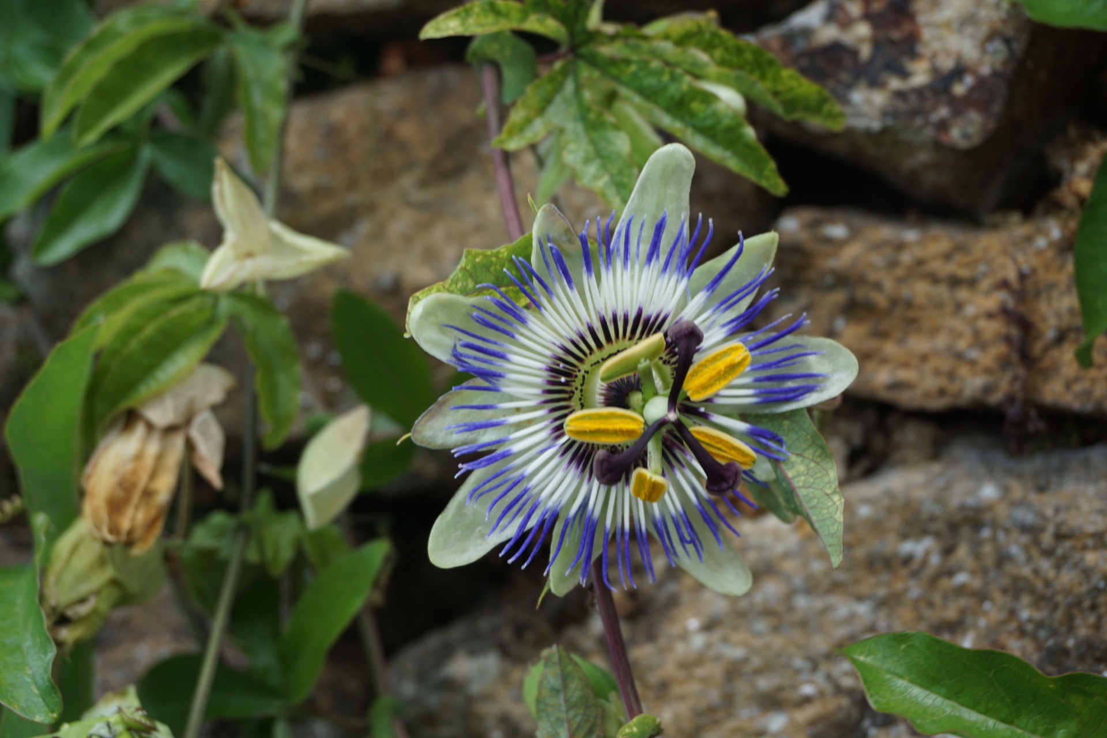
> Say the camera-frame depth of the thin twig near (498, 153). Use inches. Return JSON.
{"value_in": 10.5}
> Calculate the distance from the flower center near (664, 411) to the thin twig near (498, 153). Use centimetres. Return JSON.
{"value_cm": 7.0}
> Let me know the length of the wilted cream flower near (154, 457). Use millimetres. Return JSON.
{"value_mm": 47}
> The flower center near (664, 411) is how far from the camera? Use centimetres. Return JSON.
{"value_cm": 23.1}
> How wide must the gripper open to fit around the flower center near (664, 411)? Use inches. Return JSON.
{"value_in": 1.3}
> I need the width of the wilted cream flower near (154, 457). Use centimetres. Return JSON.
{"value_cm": 2.8}
